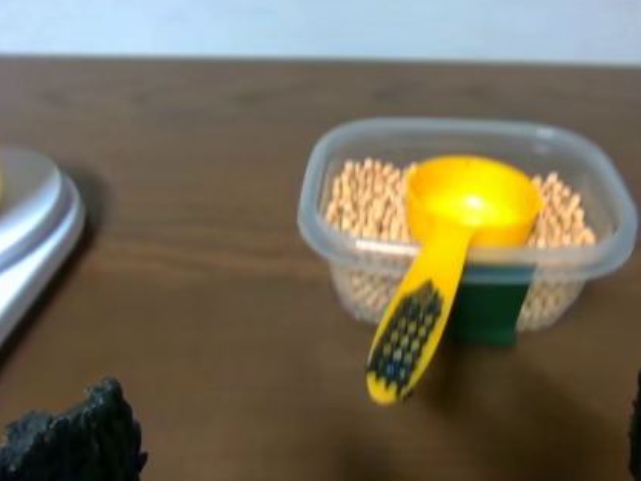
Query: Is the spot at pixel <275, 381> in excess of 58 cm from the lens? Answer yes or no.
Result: no
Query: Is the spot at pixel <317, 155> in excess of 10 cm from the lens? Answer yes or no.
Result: yes
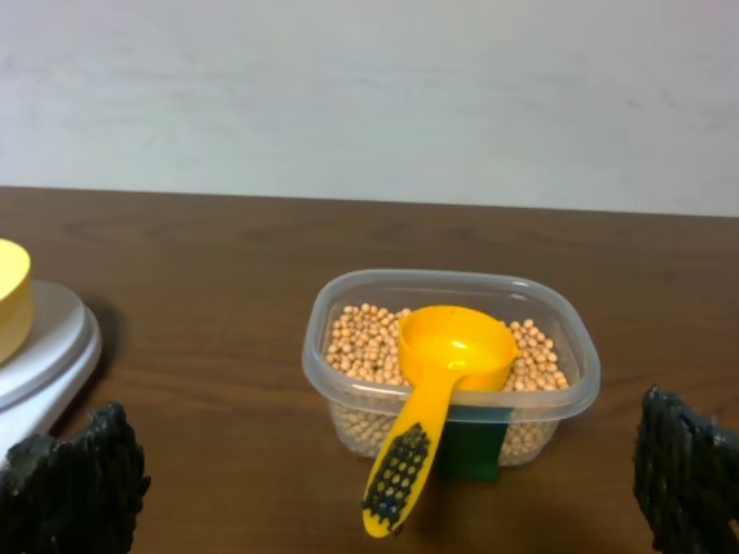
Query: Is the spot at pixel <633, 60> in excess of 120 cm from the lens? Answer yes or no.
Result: no
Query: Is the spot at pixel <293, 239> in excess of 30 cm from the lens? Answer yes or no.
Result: yes
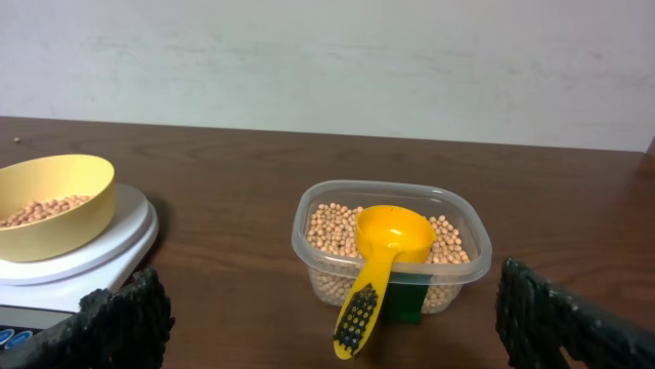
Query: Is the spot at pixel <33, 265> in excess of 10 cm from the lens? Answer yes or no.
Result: yes
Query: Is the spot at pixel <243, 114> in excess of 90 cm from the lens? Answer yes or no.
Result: no
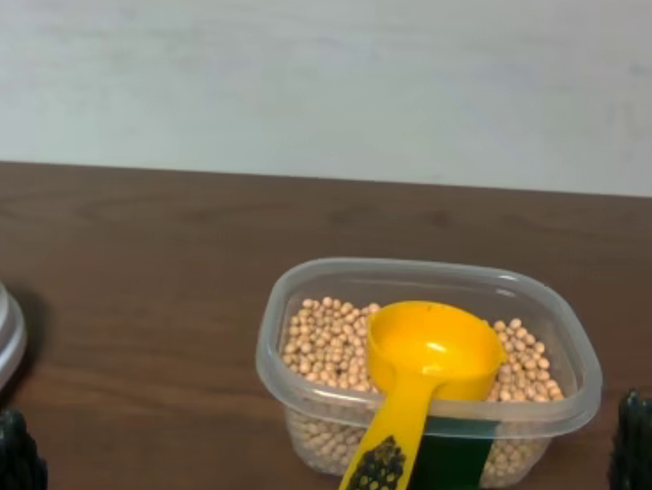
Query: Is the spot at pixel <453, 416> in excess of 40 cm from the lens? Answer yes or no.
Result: no
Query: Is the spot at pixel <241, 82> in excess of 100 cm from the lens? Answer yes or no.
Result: no
